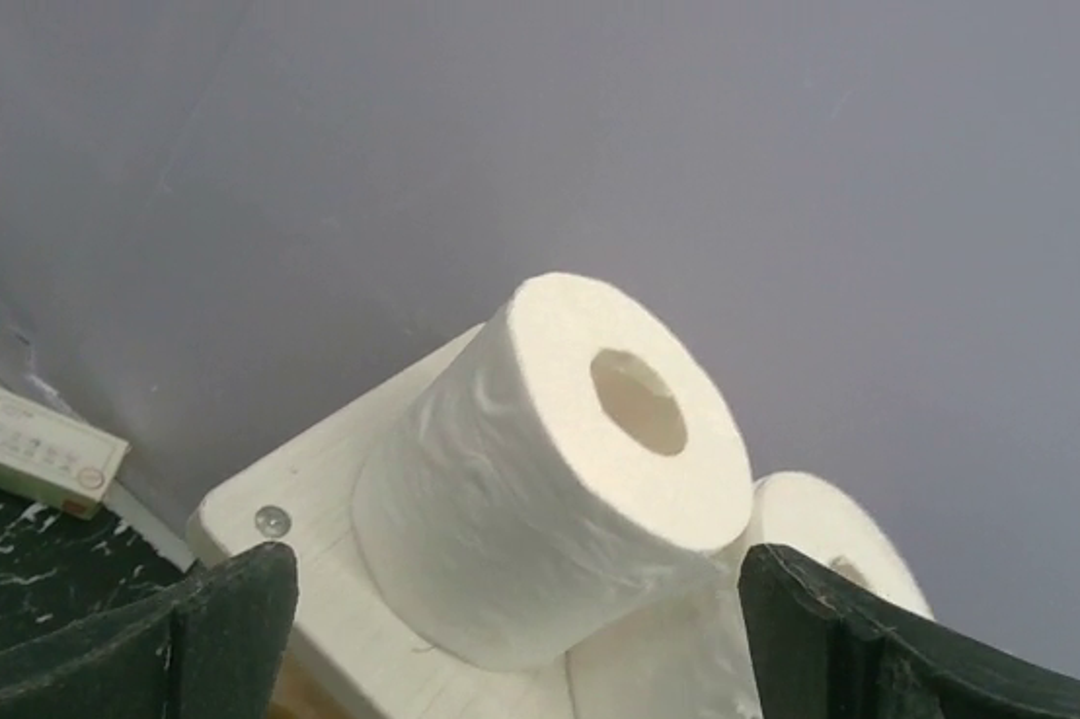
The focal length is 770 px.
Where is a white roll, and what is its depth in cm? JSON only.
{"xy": [556, 488], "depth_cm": 21.4}
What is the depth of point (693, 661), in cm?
25.8
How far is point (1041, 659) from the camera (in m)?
0.434
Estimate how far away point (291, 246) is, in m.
0.448
